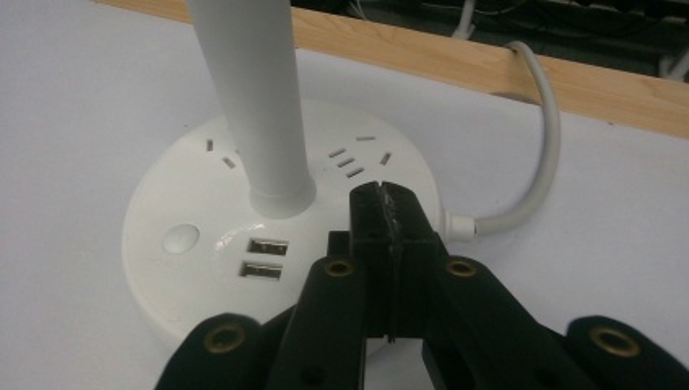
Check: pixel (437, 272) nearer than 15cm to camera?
Yes.
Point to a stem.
(251, 98)
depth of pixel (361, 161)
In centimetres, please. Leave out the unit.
14.1
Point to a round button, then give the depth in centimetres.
(179, 239), 12.0cm
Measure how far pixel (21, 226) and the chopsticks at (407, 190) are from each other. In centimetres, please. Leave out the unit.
Not in frame.
